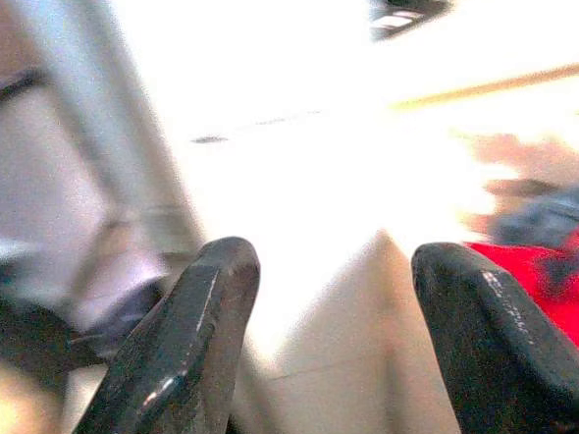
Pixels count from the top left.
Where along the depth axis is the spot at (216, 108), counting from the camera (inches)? Around 11 inches.
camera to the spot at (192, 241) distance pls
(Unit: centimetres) Estimated at 33 centimetres.
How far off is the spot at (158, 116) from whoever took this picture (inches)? Close to 10 inches.
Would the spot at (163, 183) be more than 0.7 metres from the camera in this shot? no
